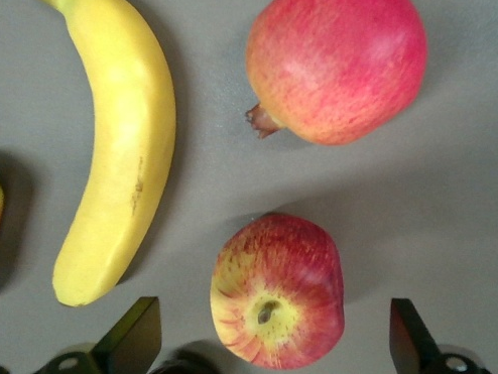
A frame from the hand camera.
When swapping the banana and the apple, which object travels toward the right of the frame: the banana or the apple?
The banana
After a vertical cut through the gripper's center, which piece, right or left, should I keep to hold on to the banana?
Left
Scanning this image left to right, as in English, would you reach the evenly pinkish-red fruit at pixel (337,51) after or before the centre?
After
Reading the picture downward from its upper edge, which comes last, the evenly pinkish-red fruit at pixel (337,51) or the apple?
The apple
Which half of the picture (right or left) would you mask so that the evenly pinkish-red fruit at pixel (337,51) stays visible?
Left
